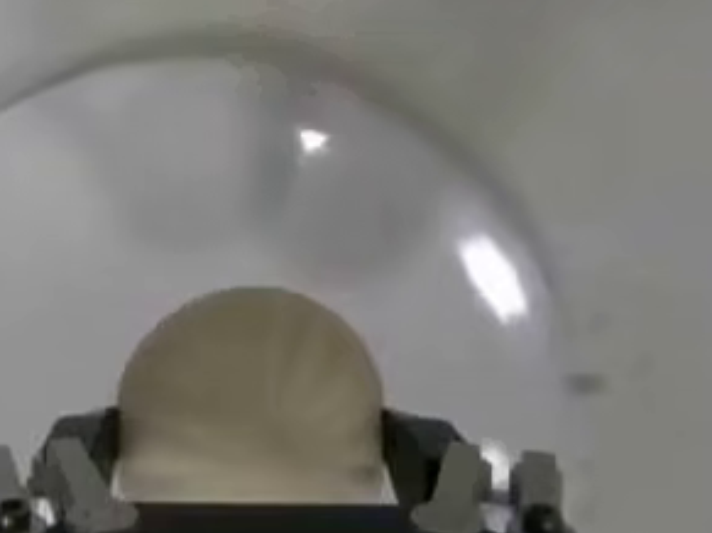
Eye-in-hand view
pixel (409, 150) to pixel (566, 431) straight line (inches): 6.2
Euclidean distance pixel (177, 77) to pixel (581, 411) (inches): 10.0
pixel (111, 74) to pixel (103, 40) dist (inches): 0.6
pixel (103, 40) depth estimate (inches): 13.5
